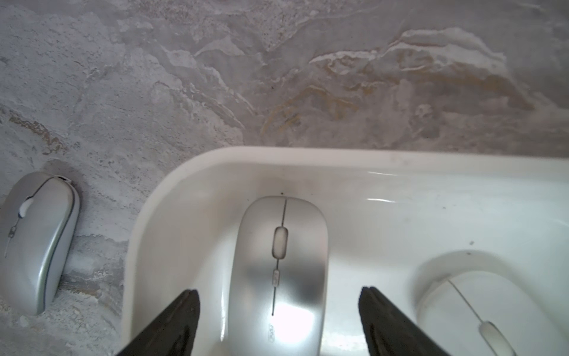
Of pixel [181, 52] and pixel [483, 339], pixel [181, 52] is lower.
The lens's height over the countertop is 5 inches.
